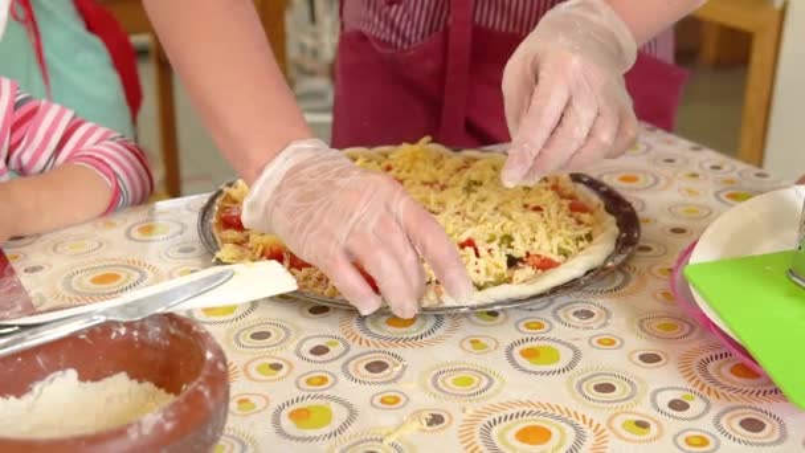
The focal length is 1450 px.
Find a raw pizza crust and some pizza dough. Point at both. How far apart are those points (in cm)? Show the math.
Raw pizza crust: at (538, 282), depth ≈ 111.0 cm
Pizza dough: at (468, 216), depth ≈ 123.0 cm
Difference in the image plane ≈ 7.1 cm
Depth difference = 123.0 - 111.0 = 12.0 cm
Straight-line distance = √(difference in the image plane² + depth difference²) = √(7.1² + 12.0²) = 13.9 cm
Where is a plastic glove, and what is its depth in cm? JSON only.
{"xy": [354, 227], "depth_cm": 107.1}
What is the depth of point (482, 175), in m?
1.303
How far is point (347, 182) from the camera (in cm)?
109.6
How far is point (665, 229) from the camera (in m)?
1.242
